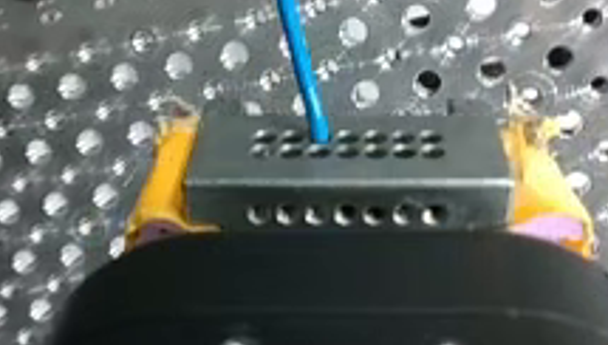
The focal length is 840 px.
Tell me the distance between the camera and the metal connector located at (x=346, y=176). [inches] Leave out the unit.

4.7

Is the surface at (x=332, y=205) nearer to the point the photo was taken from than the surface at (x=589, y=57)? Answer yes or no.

yes

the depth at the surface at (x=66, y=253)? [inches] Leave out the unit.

12.4

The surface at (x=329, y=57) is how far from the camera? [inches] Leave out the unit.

10.7

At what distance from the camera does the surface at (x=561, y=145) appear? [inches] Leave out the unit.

10.4

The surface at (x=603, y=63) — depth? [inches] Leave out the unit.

10.0

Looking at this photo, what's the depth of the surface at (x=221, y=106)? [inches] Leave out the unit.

11.2

